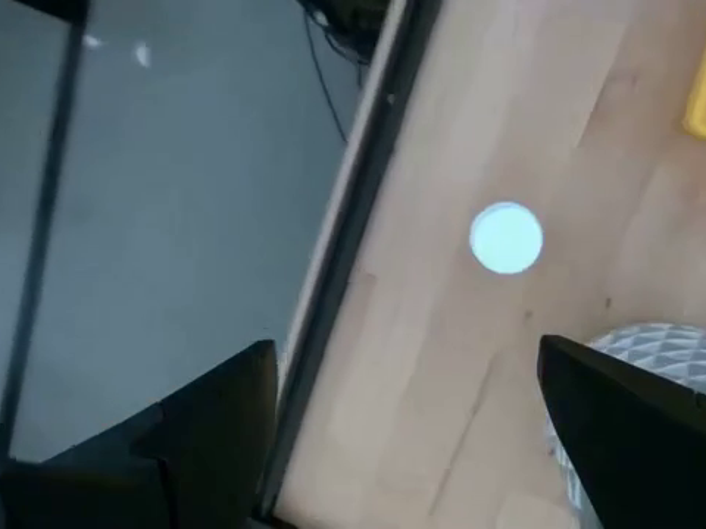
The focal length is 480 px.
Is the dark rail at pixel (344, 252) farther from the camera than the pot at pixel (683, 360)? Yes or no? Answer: yes
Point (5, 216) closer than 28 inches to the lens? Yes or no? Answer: no
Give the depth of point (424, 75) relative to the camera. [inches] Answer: Estimated at 12 inches.
